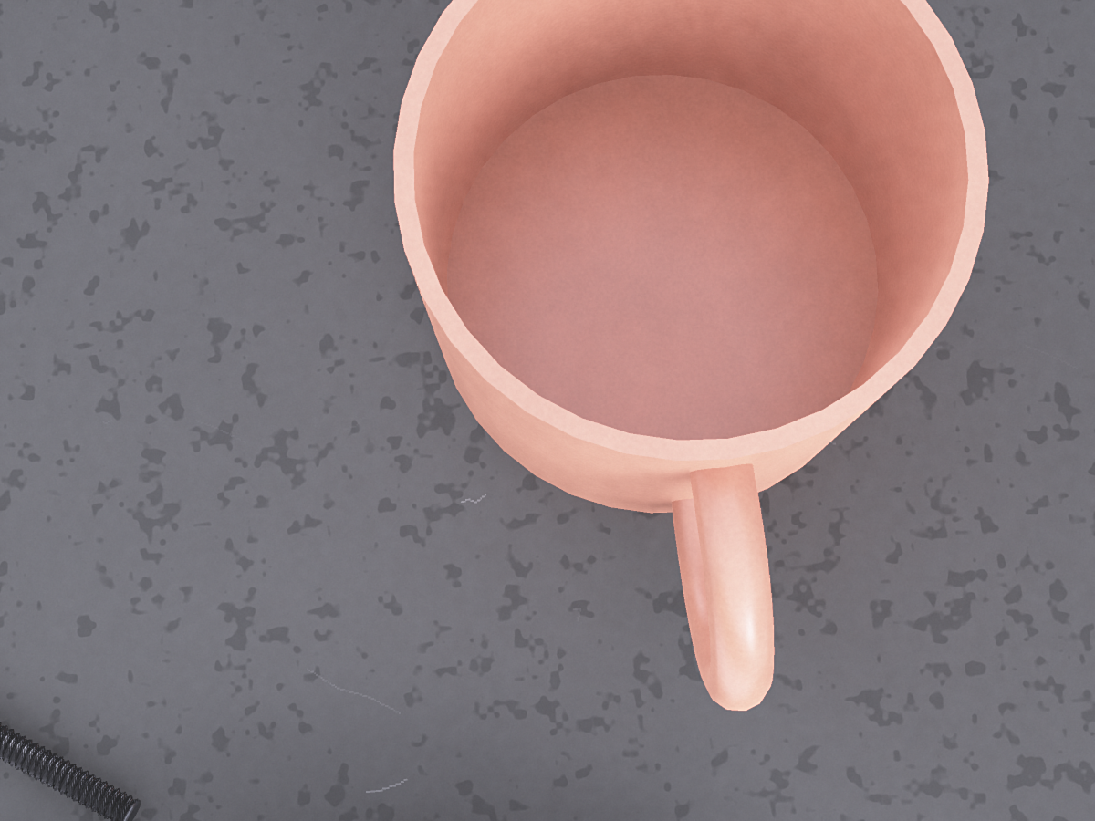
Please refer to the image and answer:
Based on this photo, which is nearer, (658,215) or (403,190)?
(403,190)

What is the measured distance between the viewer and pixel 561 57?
1.008 feet

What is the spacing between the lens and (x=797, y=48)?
29.8 centimetres

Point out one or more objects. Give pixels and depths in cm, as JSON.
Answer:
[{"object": "mug", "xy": [688, 251], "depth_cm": 32.4}]

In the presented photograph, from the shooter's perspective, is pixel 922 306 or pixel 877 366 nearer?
pixel 922 306

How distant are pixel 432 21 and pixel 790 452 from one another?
0.129 metres

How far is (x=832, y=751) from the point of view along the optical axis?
313 millimetres

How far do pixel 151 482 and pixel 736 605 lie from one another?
126 millimetres

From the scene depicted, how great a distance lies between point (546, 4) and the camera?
0.279 metres

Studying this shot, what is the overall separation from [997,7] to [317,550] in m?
0.171

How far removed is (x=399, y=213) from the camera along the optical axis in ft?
0.822

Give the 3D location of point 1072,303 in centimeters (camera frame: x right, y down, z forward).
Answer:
(10.1, -2.1, 32.6)

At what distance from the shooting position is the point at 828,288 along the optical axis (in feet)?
1.058

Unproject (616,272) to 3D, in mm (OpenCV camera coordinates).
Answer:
(13, -26, 323)

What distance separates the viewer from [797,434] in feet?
0.803

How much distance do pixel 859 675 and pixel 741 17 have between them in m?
0.122

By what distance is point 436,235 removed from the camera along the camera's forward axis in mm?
297

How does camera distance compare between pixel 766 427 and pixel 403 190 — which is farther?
pixel 766 427
